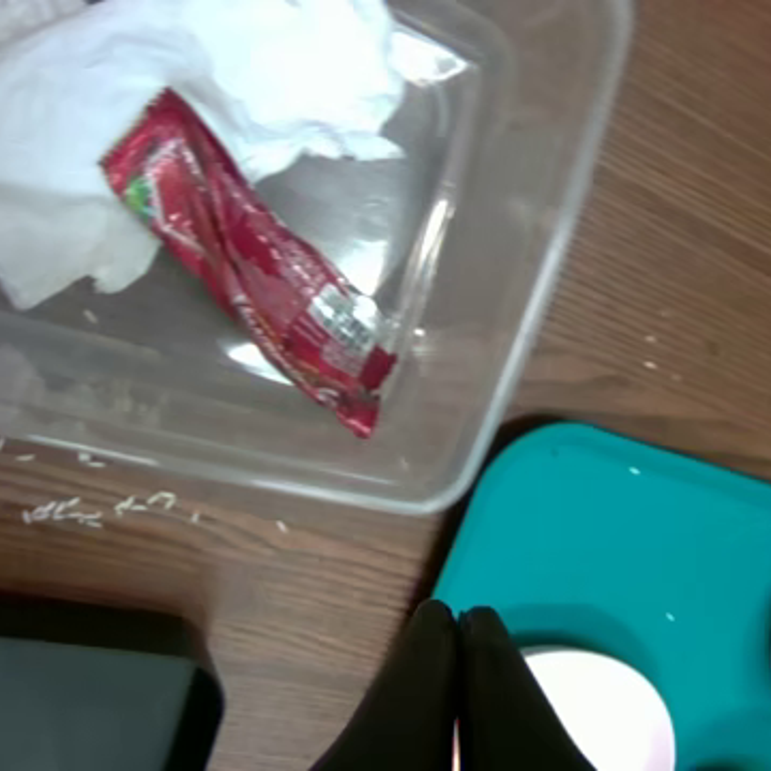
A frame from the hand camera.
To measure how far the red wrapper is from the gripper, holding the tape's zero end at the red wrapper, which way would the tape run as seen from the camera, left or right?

right

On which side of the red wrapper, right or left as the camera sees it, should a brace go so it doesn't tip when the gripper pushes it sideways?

left

